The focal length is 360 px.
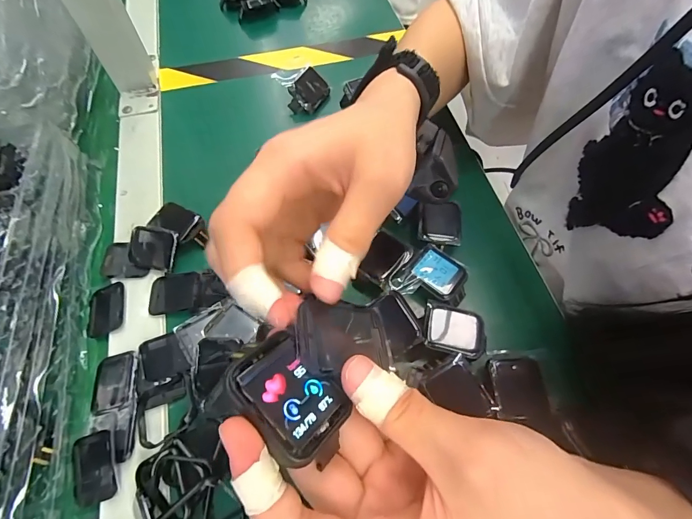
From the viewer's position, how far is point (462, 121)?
0.411 meters

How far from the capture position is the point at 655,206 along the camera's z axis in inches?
7.39

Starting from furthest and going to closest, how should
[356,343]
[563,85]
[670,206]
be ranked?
[563,85] → [670,206] → [356,343]

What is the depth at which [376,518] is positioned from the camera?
0.127 meters

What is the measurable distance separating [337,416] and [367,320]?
0.150 feet

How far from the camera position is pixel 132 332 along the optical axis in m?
0.270

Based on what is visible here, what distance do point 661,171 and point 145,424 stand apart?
336mm

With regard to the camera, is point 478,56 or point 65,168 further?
point 65,168

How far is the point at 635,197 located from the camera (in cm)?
19.7

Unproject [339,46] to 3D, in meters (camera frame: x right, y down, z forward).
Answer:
(-0.008, -0.260, 0.443)

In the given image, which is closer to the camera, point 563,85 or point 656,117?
point 656,117

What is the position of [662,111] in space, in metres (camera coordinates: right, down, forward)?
(0.156, -0.073, 0.179)

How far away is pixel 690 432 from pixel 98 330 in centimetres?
35.6

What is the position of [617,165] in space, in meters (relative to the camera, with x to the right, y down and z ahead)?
(0.155, -0.053, 0.206)

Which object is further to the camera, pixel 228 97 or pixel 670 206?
pixel 228 97

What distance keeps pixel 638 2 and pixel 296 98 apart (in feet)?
0.916

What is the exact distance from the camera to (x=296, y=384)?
0.444 ft

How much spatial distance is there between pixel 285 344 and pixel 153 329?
6.98 inches

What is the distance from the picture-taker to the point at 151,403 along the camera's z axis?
0.247 meters

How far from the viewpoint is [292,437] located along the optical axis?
12.3 cm

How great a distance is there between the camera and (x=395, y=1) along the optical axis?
724mm

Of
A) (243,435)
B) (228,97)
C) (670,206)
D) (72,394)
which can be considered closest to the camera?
(243,435)

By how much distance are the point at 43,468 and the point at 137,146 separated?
28.1 cm
